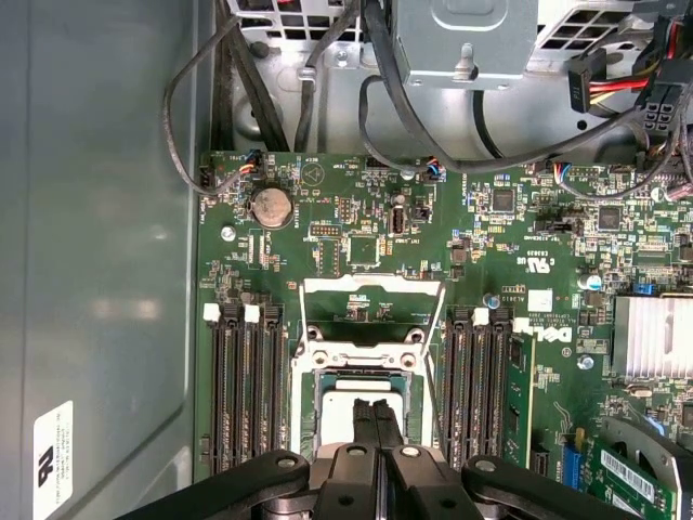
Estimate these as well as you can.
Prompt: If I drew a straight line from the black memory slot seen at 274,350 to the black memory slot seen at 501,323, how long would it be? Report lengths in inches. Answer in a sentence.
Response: My estimate is 4.7 in.

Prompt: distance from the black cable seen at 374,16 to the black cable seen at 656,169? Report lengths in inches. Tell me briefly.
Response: 6.6 in or so.

